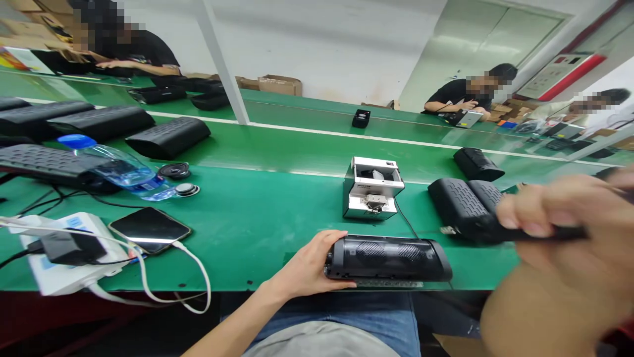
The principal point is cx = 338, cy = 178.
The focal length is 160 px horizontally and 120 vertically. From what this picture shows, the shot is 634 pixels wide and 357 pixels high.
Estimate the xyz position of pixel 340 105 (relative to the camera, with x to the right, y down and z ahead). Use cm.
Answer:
(1.9, -83.4, 133.8)

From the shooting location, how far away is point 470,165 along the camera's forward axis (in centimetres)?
69.5

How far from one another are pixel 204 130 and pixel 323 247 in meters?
0.76

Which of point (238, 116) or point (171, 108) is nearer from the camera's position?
point (238, 116)

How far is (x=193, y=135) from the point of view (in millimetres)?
589

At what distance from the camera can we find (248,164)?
1.898 feet

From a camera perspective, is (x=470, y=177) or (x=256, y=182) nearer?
(x=256, y=182)

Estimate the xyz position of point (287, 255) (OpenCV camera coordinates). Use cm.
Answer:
(-11.4, 22.9, 34.6)

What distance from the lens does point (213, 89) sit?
102.1 cm

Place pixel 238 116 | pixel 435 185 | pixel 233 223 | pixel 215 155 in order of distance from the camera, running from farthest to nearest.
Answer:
pixel 238 116 > pixel 215 155 > pixel 435 185 > pixel 233 223

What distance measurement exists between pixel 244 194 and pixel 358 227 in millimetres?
347

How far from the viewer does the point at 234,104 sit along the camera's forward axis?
69.9cm

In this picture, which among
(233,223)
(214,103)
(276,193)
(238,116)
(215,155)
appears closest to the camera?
(233,223)

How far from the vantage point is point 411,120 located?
1516 millimetres

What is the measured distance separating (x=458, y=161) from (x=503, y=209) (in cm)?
80.2

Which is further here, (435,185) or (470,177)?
(470,177)

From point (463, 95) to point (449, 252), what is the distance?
69.98 inches

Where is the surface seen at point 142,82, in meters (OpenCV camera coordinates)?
(-1.539, -0.992, 1.215)

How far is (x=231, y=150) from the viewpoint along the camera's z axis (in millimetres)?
687

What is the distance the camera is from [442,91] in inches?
58.18

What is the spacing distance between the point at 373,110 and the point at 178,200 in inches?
64.70

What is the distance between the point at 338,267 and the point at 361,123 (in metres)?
0.94

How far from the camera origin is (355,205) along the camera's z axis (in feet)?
1.28
